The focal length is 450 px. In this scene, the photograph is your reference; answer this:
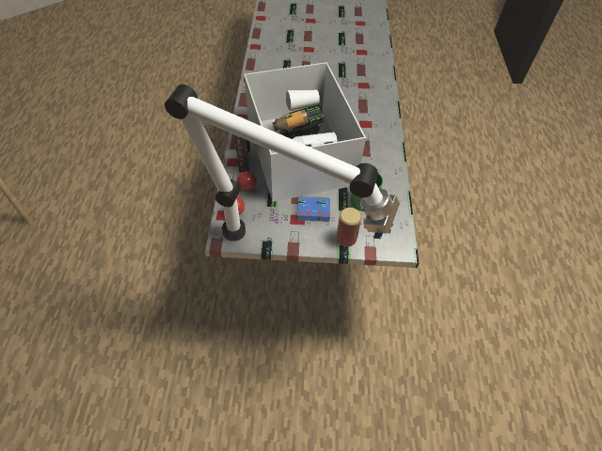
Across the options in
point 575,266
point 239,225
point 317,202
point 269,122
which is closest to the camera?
point 239,225

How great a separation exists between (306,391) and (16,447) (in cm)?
104.5

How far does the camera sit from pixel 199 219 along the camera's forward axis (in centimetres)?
221.4

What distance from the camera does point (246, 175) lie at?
1.499 meters

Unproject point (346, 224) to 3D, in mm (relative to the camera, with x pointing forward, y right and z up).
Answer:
(1322, 133, 4)

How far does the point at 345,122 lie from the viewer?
1.537m

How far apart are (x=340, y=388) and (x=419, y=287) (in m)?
0.584

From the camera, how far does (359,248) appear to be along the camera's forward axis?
4.641 ft

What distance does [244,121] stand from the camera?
1037 mm

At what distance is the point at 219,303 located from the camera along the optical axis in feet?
6.408

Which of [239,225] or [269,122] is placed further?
[269,122]

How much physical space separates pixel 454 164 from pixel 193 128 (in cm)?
177.6

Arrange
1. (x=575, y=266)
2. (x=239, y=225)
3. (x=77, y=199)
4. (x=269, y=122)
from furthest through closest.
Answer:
(x=77, y=199)
(x=575, y=266)
(x=269, y=122)
(x=239, y=225)

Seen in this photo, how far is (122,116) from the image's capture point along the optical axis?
2638 millimetres

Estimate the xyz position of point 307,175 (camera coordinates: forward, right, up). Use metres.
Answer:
(1.456, 0.020, 0.162)

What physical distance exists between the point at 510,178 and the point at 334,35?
1199 millimetres

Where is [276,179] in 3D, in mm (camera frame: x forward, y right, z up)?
(1434, -79, 144)

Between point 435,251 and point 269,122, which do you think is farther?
point 435,251

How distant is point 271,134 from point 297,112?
520 millimetres

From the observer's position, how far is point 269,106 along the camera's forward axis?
1.699 meters

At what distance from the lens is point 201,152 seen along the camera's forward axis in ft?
3.752

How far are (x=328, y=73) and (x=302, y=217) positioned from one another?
1.782ft

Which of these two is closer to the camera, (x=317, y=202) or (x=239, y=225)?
(x=239, y=225)
